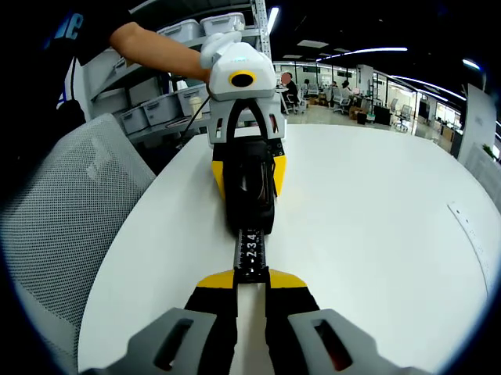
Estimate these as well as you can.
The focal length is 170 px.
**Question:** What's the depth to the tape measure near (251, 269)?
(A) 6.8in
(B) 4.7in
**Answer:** B

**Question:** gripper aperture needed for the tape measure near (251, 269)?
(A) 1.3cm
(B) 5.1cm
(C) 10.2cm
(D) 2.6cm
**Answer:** D

